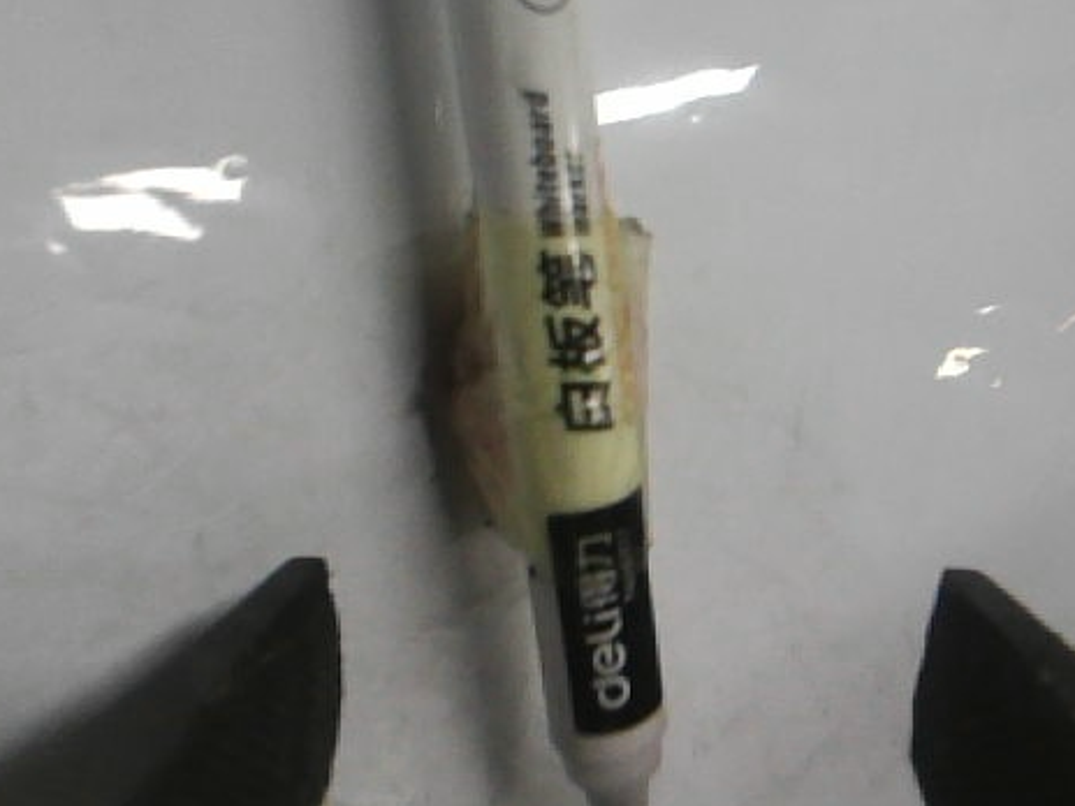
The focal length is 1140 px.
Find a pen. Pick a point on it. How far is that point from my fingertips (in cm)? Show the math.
Where the fingertips would meet: at (634, 644), depth ≈ 11.6 cm
Pen: at (557, 283), depth ≈ 12.4 cm
Forward = object depth - fingertip depth = 12.4 - 11.6 = 0.8 cm
Right of the fingertips ≈ -0.8 cm
Down from the fingertips ≈ -3.7 cm
Distance = √(forward² + right² + down²) = √(0.8² + (-0.8)² + (-3.7)²) = 3.9 cm
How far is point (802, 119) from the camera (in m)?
0.182
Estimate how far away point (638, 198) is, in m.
0.164
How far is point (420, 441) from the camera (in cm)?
14.8
